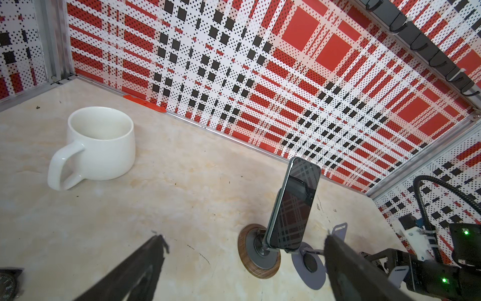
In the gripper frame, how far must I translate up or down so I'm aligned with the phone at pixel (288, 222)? 14.3 centimetres down.
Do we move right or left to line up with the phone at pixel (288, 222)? right
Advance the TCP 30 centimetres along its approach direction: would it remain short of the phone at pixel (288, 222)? Nope.
